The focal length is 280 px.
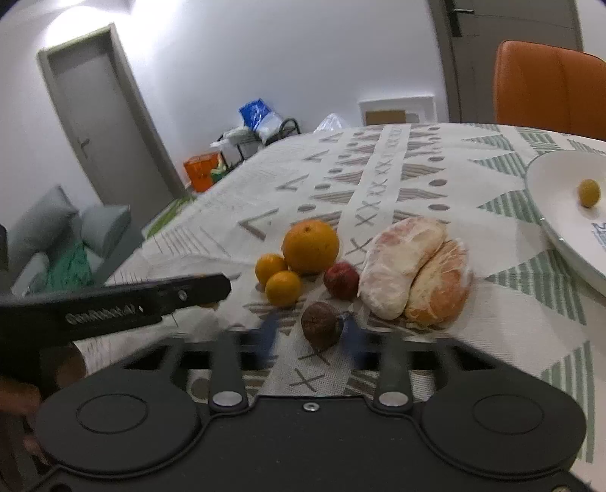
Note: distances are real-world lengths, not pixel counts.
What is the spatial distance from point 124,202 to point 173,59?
1.323 m

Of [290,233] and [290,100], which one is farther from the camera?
[290,100]

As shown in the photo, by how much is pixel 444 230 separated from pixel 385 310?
0.253ft

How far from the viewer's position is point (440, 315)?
0.464ft

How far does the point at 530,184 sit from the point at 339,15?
1.623 metres

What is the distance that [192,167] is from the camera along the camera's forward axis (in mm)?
2338

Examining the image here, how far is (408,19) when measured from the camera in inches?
41.39

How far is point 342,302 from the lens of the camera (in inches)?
7.26

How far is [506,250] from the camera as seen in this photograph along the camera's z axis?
0.168 m

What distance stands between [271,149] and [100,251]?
1327 millimetres

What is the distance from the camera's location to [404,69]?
1.272m

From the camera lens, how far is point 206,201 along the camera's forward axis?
38.7cm

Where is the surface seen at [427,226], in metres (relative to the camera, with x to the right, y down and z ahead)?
(0.083, -0.017, 0.190)

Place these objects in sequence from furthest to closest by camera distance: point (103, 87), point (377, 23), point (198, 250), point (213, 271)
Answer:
point (103, 87)
point (377, 23)
point (198, 250)
point (213, 271)

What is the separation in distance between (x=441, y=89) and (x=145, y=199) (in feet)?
8.353

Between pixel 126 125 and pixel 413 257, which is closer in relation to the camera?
pixel 413 257

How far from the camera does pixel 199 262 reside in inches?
10.48

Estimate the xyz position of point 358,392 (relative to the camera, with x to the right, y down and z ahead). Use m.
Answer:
(0.024, 0.074, 0.132)

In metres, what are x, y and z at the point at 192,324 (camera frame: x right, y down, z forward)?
(-0.093, 0.058, 0.202)

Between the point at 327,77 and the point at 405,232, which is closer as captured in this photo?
the point at 405,232

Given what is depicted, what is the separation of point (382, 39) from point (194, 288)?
164.1 cm

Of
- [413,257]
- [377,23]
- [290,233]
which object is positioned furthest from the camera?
[377,23]

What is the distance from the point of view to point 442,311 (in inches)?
5.58
